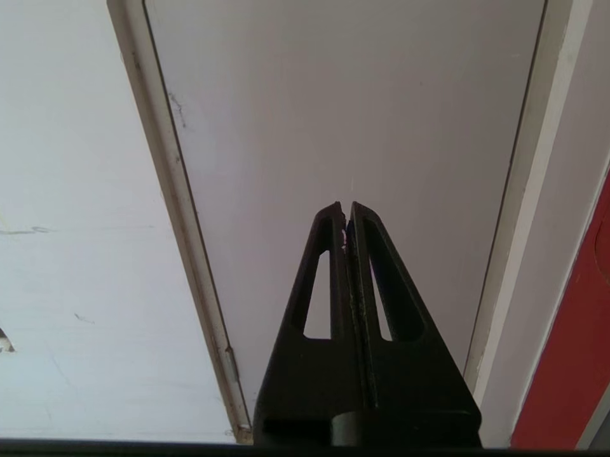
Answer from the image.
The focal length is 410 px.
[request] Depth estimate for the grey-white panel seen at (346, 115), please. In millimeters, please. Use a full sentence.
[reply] Relative to the camera, the grey-white panel seen at (346, 115) sits at a depth of 598mm.
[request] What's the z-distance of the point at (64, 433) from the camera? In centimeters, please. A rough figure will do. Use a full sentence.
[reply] Along the camera's viewing axis, the point at (64, 433) is 103cm out.
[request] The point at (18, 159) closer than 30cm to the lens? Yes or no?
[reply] No.
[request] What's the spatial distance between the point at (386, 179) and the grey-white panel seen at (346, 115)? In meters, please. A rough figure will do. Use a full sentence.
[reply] The direct distance between the point at (386, 179) and the grey-white panel seen at (346, 115) works out to 0.12m.
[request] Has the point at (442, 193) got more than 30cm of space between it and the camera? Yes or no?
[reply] Yes.
